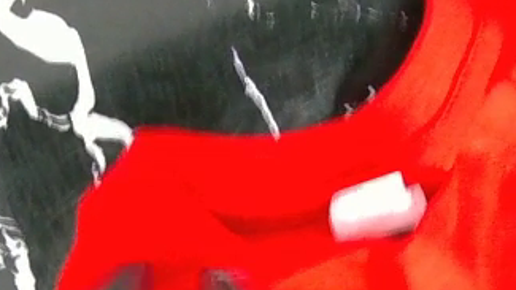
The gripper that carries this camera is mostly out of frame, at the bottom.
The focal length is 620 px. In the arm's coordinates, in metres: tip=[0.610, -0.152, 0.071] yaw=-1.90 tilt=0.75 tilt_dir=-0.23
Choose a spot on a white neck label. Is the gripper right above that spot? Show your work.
White neck label: at (378, 206)
Where the gripper would land: (191, 241)
Offset right in the picture ~ 0.052 m
Offset up in the picture ~ 0.017 m
Picture right, in the arm's axes = (cos(yaw), sin(yaw)) = (cos(-1.90), sin(-1.90)) = (-0.323, -0.946)
Picture up, in the arm's axes = (-sin(yaw), cos(yaw)) = (0.946, -0.323)
Move = offset right * picture right + offset up * picture up = 0.052 * (-0.323, -0.946) + 0.017 * (0.946, -0.323) = (-0.001, -0.055) m
New position = tip + move = (0.610, -0.152) + (-0.001, -0.055) = (0.609, -0.207) m
Distance to move = sqrt((-0.001)**2 + (-0.055)**2) = 0.055 m
Lined up (within 0.02 m)? 0.055 >= 0.02, so no
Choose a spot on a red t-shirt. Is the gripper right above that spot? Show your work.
Red t-shirt: at (497, 243)
Where the gripper would land: (191, 241)
Offset right in the picture ~ 0.083 m
Offset up in the picture ~ 0.008 m
Picture right, in the arm's axes = (cos(yaw), sin(yaw)) = (cos(-1.90), sin(-1.90)) = (-0.323, -0.946)
Picture up, in the arm's axes = (-sin(yaw), cos(yaw)) = (0.946, -0.323)
Move = offset right * picture right + offset up * picture up = 0.083 * (-0.323, -0.946) + 0.008 * (0.946, -0.323) = (-0.019, -0.081) m
New position = tip + move = (0.610, -0.152) + (-0.019, -0.081) = (0.591, -0.233) m
Distance to move = sqrt((-0.019)**2 + (-0.081)**2) = 0.083 m
Lined up (within 0.02 m)? 0.083 >= 0.02, so no
